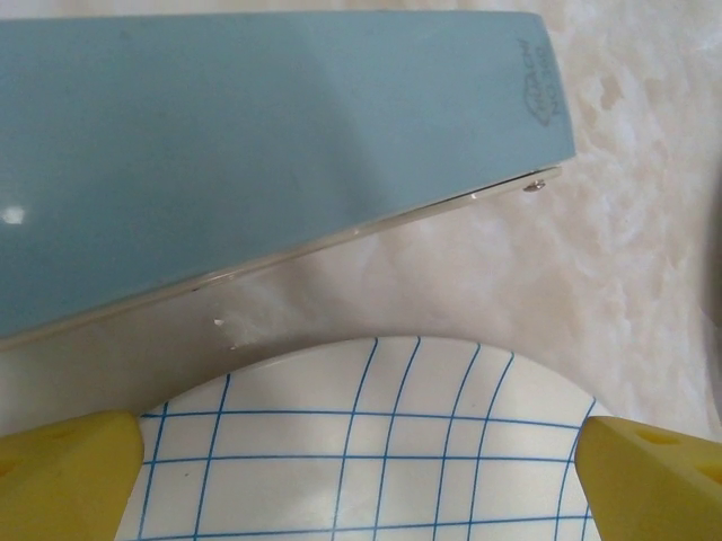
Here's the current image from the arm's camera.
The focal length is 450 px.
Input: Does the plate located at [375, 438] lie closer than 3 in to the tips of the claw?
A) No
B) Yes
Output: B) Yes
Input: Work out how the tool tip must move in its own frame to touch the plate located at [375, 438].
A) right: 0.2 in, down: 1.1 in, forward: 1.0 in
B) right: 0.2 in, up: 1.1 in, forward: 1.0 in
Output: A) right: 0.2 in, down: 1.1 in, forward: 1.0 in
